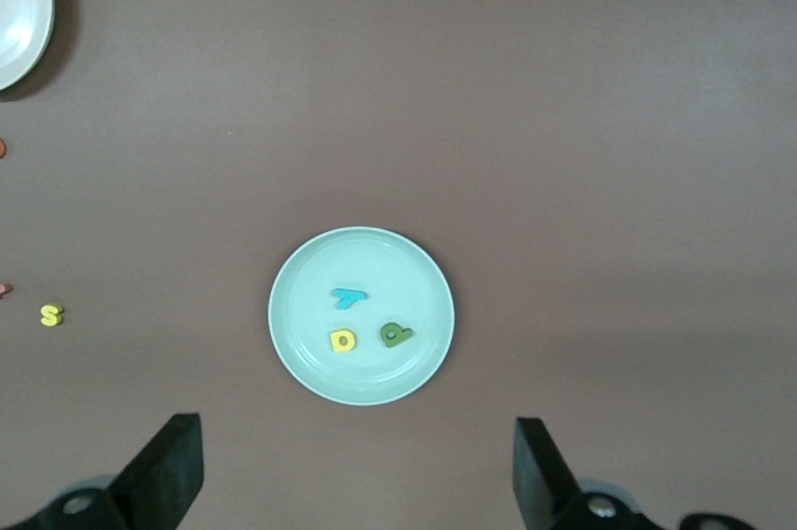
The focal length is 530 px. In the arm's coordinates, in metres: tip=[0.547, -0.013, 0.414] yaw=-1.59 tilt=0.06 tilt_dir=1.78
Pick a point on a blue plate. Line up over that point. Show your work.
Blue plate: pixel (362, 309)
Spot straight below the gripper: (404, 243)
Error right in the image ≈ -0.049 m
Error up in the image ≈ -0.076 m
Image right, in the arm's axes = (cos(yaw), sin(yaw)) = (cos(-1.59), sin(-1.59)) = (-0.019, -1.000)
Image up, in the arm's axes = (-sin(yaw), cos(yaw)) = (1.000, -0.019)
Move = error right × image right + error up × image up = -0.049 × (-0.019, -1.000) + (-0.076) × (1.000, -0.019) = (-0.075, 0.050) m
Target = tip + move = (0.547, -0.013) + (-0.075, 0.050) = (0.472, 0.037) m
Distance to move = √((-0.075)² + 0.050²) = 0.090 m
Lined up before the move (within 0.02 m)? 0.090 ≥ 0.02, so no
